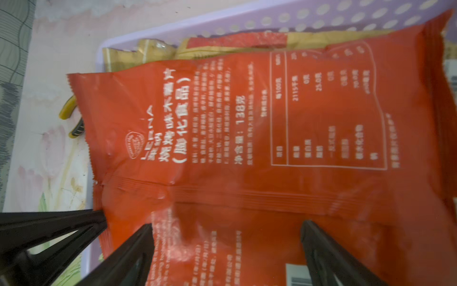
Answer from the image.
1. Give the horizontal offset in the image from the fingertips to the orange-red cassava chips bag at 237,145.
It's 0.7 cm right.
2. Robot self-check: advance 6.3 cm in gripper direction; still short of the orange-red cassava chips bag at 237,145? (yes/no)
no
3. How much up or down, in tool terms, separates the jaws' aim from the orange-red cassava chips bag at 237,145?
Estimate: 3.2 cm up.
